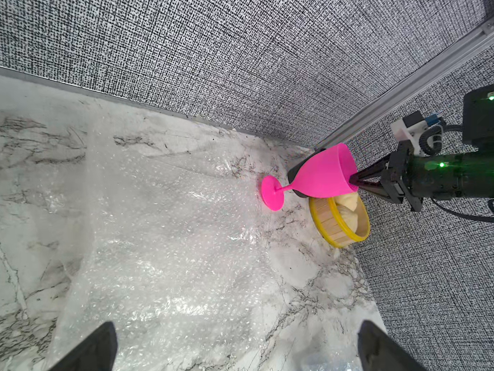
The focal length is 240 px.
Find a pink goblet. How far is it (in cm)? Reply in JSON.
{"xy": [323, 174], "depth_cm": 41.9}
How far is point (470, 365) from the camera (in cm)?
53.5
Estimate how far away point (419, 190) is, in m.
0.341
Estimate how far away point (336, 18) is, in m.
0.413
